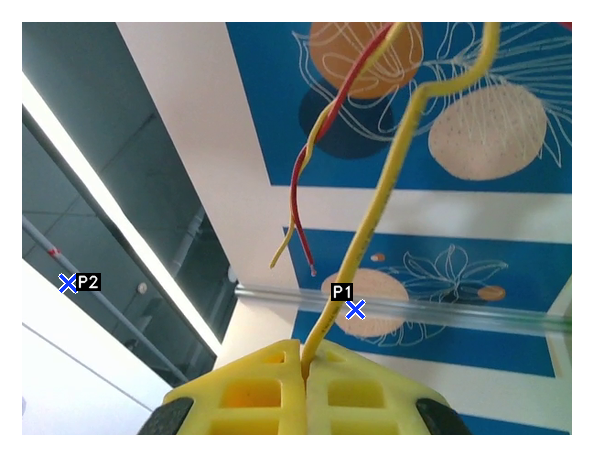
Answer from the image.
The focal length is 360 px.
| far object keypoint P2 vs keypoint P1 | Keypoint P2. |
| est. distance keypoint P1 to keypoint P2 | 2454 mm. |
